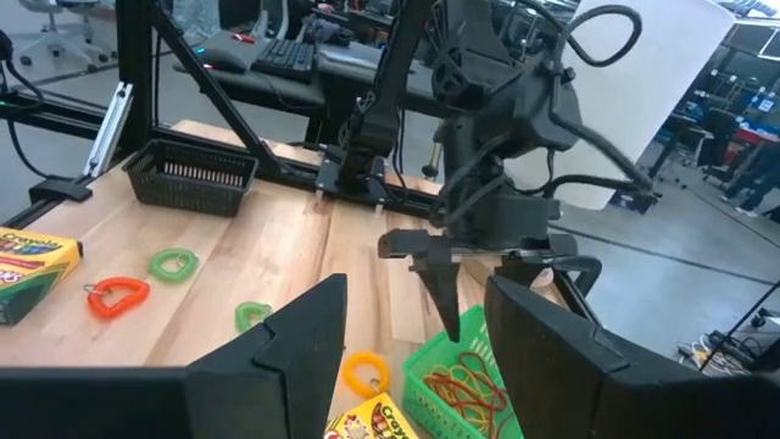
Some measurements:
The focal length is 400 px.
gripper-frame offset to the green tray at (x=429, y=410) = Right 26 mm / down 225 mm / forward 175 mm
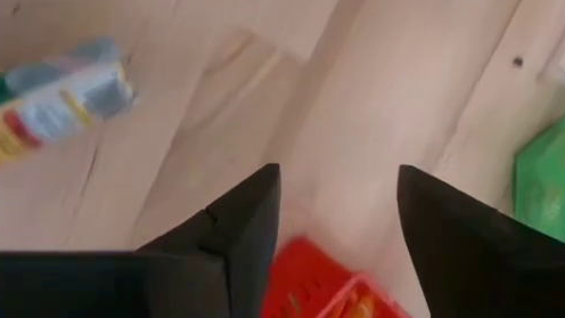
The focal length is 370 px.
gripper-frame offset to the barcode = Left 78 mm / up 18 mm / forward 20 mm
